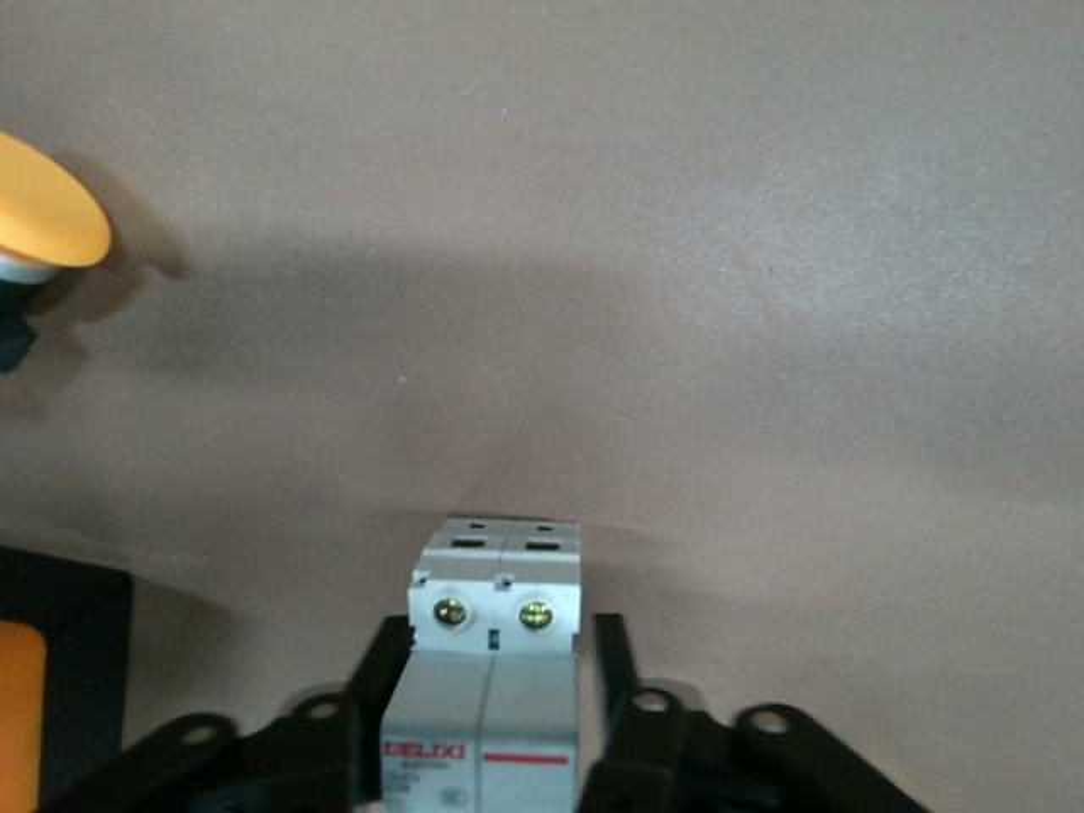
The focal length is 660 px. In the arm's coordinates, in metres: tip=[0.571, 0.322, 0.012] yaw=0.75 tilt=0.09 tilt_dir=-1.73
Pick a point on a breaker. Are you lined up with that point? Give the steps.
Breaker: at (480, 729)
Going straight down, the gripper lands at: (502, 647)
Gap right in the image ≈ 0.002 m
Gap up in the image ≈ 0.011 m, ignoring height (the point only appears below the landing spot because of the viewpoint)
Image right, in the arm's axes = (cos(yaw), sin(yaw)) = (cos(0.75), sin(0.75)) = (0.732, 0.682)
Image up, in the arm's axes = (-sin(yaw), cos(yaw)) = (-0.682, 0.732)
Move = gap right * image right + gap up * image up = 0.002 * (0.732, 0.682) + 0.011 * (-0.682, 0.732) = (-0.006, 0.009) m
Target = tip + move = (0.571, 0.322) + (-0.006, 0.009) = (0.565, 0.331) m
Distance to move = sqrt((-0.006)^2 + 0.009^2) = 0.011 m
Lined up (within 0.02 m)? 0.011 < 0.02, so yes
